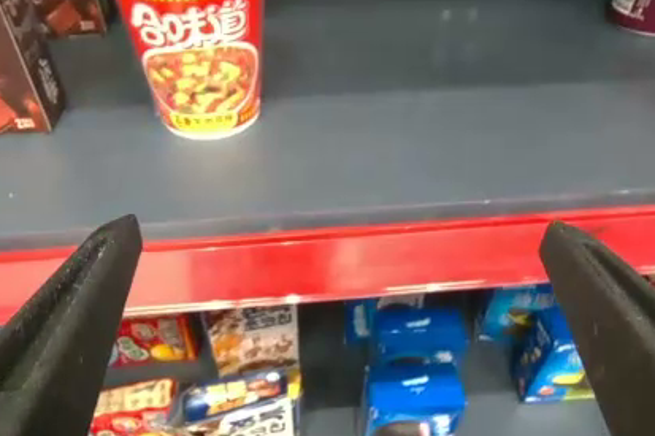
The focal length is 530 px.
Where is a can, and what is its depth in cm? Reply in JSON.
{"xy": [192, 13], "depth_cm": 26.0}
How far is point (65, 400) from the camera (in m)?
0.085
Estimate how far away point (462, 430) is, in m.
0.629
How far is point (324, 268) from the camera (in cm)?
27.6
